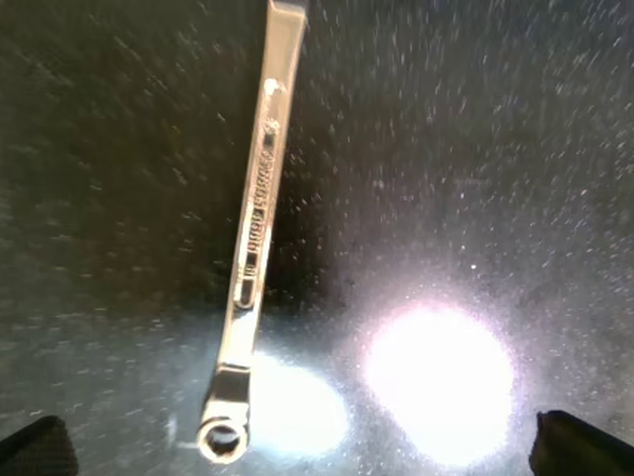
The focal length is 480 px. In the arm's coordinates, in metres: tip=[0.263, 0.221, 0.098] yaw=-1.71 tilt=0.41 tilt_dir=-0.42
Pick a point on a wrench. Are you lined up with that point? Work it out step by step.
Wrench: at (248, 267)
Where the gripper would land: (279, 340)
Gap right in the image ≈ -0.012 m
Gap up in the image ≈ 0.029 m
Image right, in the arm's axes = (cos(yaw), sin(yaw)) = (cos(-1.71), sin(-1.71)) = (-0.139, -0.990)
Image up, in the arm's axes = (-sin(yaw), cos(yaw)) = (0.990, -0.139)
Move = gap right × image right + gap up × image up = -0.012 × (-0.139, -0.990) + 0.029 × (0.990, -0.139) = (0.030, 0.008) m
New position = tip + move = (0.263, 0.221) + (0.030, 0.008) = (0.293, 0.229) m
Length of the move = √(0.030² + 0.008²) = 0.031 m
Lined up (within 0.02 m)? 0.031 ≥ 0.02, so no
